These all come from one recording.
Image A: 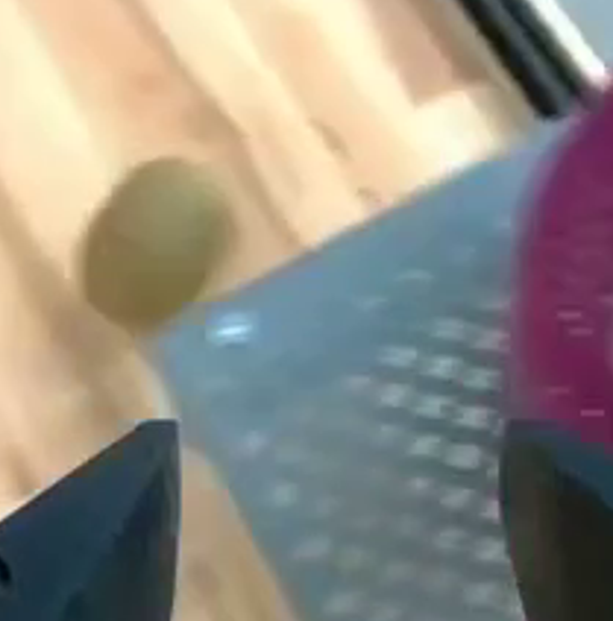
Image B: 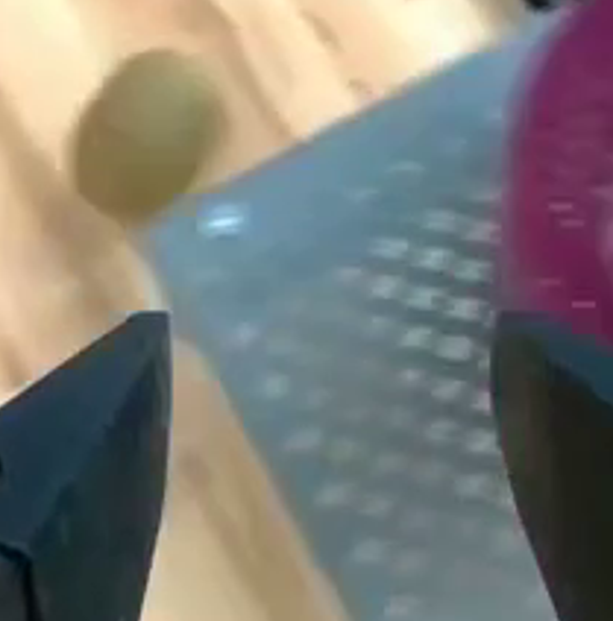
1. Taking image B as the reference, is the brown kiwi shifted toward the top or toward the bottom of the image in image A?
toward the bottom
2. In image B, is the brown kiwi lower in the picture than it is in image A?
no
